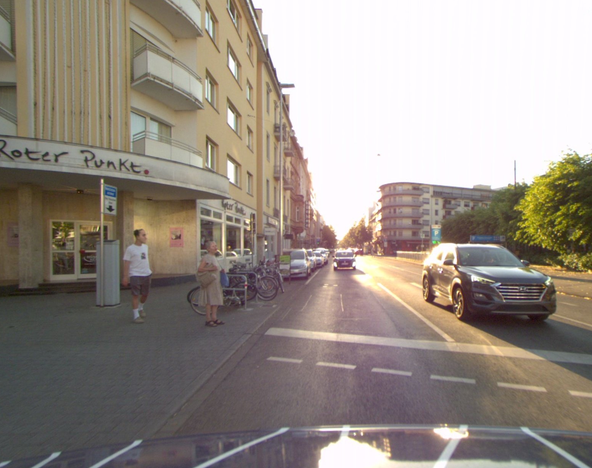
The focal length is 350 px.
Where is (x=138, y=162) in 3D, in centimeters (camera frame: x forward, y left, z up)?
(1213, 485, 225)

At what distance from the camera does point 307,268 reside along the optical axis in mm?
17673

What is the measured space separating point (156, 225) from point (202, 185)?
12.3 ft

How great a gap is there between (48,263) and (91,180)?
4434 millimetres

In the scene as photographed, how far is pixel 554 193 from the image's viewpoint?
20707 mm

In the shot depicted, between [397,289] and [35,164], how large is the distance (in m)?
11.7

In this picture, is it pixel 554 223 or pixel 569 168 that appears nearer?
pixel 569 168

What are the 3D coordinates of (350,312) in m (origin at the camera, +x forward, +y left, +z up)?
(8.85, -1.49, -2.04)

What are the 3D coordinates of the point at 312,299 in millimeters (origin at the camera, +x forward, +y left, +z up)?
(11462, -662, -2165)

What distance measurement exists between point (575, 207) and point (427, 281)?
1614 centimetres

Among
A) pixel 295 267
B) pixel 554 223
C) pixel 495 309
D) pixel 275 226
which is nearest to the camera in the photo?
pixel 495 309

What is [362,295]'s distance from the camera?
11.2 metres

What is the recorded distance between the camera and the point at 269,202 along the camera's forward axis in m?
31.9

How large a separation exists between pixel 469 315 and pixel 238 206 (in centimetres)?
1689

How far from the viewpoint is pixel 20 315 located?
9.25 m

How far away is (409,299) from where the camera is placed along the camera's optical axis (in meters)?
10.1

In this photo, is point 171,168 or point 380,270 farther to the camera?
point 380,270

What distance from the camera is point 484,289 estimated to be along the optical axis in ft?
20.7

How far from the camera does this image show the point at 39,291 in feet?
40.4

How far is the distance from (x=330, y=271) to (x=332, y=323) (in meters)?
17.1

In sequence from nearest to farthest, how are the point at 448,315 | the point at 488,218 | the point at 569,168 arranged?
the point at 448,315 < the point at 569,168 < the point at 488,218

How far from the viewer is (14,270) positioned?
45.1 ft

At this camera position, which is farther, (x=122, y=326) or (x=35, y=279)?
(x=35, y=279)
